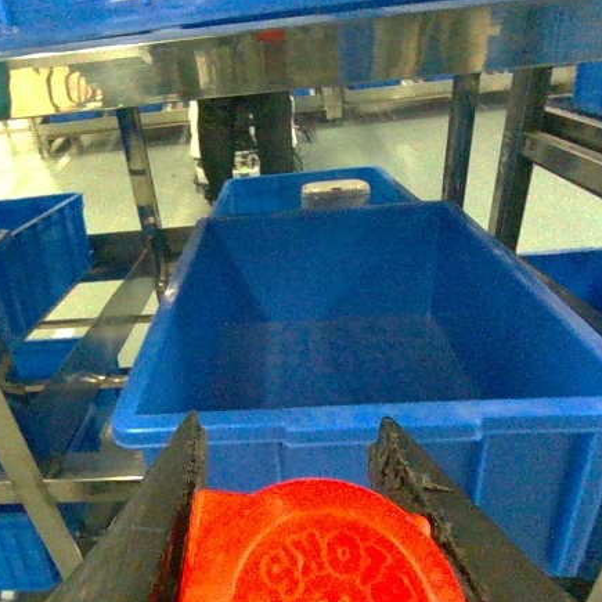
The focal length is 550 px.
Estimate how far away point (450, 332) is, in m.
0.73
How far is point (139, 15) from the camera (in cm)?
37.1
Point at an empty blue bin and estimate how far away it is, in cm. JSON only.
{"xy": [559, 475], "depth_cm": 36.2}
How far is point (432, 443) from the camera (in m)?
0.35
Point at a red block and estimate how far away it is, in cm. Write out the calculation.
Position in the image: (325, 559)
Edges: (186, 552), (443, 552)
Span in pixels = 443 − 186 = 257 px
True span ≈ 3.2 cm
Depth = focal length × true span / span in pixels = 550 × 3.2 / 257 = 6.8 cm
